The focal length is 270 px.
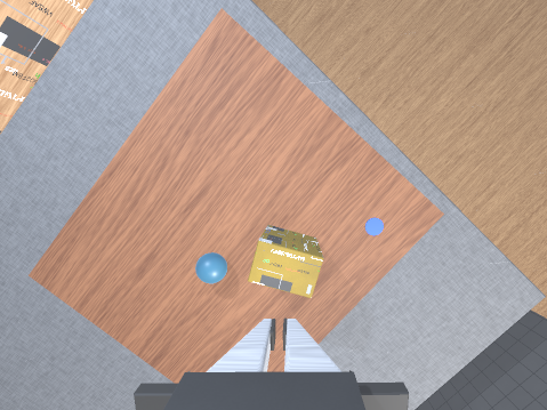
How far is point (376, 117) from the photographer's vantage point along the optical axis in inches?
42.37

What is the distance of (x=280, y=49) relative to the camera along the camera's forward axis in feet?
1.11

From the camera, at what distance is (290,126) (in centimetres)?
34.4

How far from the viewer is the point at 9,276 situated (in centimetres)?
39.5

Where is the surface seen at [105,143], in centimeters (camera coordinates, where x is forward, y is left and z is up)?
(36.7, 21.2, 7.5)

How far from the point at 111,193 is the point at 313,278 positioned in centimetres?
29.0

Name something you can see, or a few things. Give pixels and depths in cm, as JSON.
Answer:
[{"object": "coin", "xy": [373, 226], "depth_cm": 34.3}, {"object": "ball", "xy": [211, 267], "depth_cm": 32.8}, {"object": "box", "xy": [287, 262], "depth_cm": 25.9}]

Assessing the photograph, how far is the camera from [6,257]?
1.287 ft

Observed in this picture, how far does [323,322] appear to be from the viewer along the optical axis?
1.184ft

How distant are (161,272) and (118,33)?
301 millimetres

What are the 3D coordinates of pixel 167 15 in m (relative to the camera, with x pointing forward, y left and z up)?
(0.348, 0.123, 0.222)

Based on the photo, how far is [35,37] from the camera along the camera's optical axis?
53.7cm

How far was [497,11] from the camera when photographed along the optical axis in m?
1.01
